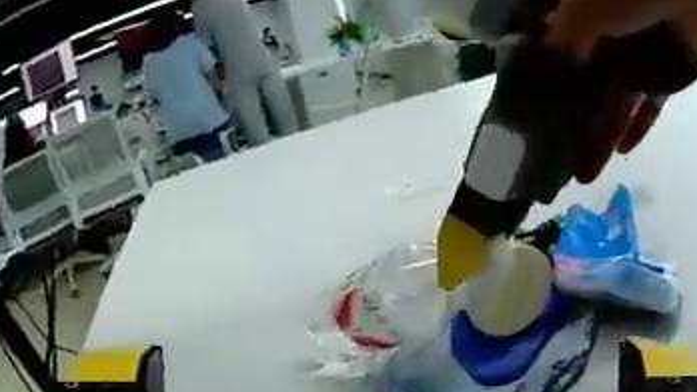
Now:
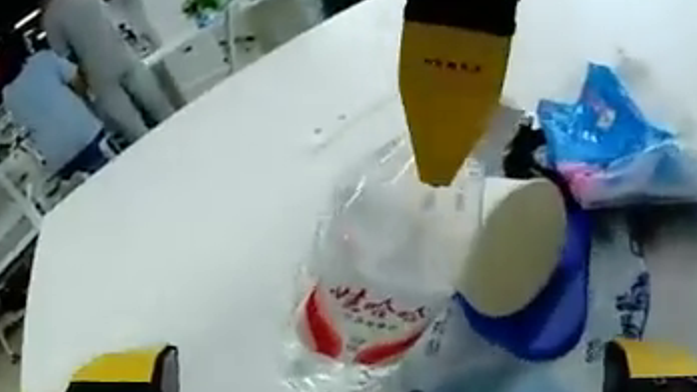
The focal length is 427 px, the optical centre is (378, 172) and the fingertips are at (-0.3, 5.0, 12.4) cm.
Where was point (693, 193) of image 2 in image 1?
[654, 303]
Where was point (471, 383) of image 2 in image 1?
[431, 383]
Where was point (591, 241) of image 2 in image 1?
[564, 315]
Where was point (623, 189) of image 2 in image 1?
[593, 285]
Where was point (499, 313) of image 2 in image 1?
[491, 331]
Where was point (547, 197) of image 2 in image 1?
[544, 272]
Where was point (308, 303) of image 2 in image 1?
[346, 295]
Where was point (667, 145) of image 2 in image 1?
[635, 259]
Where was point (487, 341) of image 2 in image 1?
[455, 358]
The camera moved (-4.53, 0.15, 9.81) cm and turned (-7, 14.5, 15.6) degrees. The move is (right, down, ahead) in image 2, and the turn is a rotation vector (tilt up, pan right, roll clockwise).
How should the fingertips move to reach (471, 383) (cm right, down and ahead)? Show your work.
In image 1: (431, 383)
Lens distortion: large, but it has little effect on this depth
Without the rotation = (431, 383) rotated by (7, -14.5, -15.6) degrees = (368, 313)
Shift in x = 368 − 471 = -103 px
Pixels from centre = 368 − 378 = -10 px
Depth = (focal length × move right − pixels from centre × move ahead) ÷ shift = (427 × (-4.53) − (-10) × 9.81) ÷ (-103) = (-1934.31 − (-98.1)) ÷ (-103) = -1836.21 ÷ (-103) = 17.8 cm
Right of the camera ≈ 4.3 cm
Down from the camera ≈ 9.8 cm
Offset = (right, down, depth) − fingertips = (4.3, 9.8, 17.8) − (-0.3, 5.0, 12.4) = (4.6, 4.8, 5.4) cm
Between the fingers? no
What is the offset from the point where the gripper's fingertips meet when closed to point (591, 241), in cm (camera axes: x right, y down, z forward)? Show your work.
In image 1: (564, 315)
Lens distortion: large, but it has little effect on this depth
Without the rotation = (564, 315) rotated by (7, -14.5, -15.6) degrees = (465, 215)
Shift in x = 465 − 591 = -126 px
Pixels from centre = 465 − 378 = 87 px
Depth = (focal length × move right − pixels from centre × move ahead) ÷ shift = (427 × (-4.53) − 87 × 9.81) ÷ (-126) = (-1934.31 − 853.47) ÷ (-126) = -2787.78 ÷ (-126) = 22.1 cm
Right of the camera ≈ 12.2 cm
Down from the camera ≈ 4.0 cm
Offset = (right, down, depth) − fingertips = (12.2, 4.0, 22.1) − (-0.3, 5.0, 12.4) = (12.5, -1.0, 9.7) cm
Between the fingers? no
